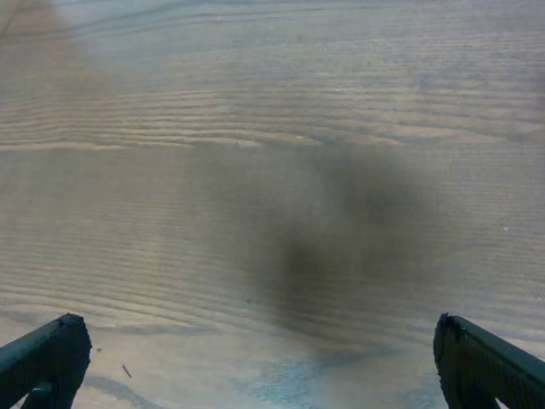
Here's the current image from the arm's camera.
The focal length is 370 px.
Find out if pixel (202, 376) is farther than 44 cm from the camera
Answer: No
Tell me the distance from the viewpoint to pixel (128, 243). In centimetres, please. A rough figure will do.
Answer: 35 cm
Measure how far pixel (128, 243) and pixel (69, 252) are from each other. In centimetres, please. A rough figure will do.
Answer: 6 cm
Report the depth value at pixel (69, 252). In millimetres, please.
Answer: 358 mm
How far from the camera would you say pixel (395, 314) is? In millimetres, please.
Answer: 283 mm
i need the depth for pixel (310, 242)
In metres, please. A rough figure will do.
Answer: 0.32 m
